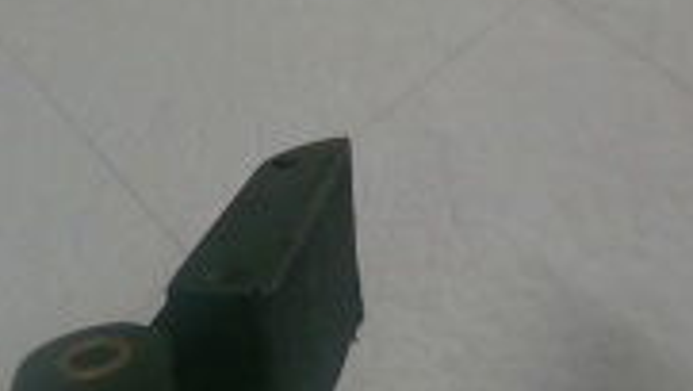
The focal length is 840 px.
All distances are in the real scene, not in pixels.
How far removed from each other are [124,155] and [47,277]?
27mm

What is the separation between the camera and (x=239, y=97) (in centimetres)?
17.8

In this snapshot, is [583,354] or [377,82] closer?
[583,354]

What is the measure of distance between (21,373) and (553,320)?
0.308 ft

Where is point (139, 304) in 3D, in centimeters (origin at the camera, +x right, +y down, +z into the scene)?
(-3.6, 1.9, 16.0)

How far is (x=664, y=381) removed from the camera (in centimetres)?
13.4

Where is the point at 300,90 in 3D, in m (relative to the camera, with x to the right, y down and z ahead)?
(-0.009, -0.022, 0.177)

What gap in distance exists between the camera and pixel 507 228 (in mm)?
152

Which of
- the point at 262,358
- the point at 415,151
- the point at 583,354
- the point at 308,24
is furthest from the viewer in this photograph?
the point at 308,24

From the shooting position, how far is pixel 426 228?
0.511 ft

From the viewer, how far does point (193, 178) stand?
0.171m

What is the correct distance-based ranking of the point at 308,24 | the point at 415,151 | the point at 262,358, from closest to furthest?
1. the point at 262,358
2. the point at 415,151
3. the point at 308,24

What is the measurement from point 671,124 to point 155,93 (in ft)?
0.350

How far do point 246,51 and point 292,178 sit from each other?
96 mm

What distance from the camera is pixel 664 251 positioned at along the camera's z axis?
14.4 cm

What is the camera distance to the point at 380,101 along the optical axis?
0.563 feet

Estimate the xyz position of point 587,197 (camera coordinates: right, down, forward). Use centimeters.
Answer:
(4.5, 0.0, 15.2)

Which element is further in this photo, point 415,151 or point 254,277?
point 415,151

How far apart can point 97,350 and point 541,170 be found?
0.103m

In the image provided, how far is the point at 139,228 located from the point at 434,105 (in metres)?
0.061

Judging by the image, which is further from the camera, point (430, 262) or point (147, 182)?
point (147, 182)

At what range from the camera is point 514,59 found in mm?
170

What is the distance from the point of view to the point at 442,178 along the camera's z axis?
0.526 ft
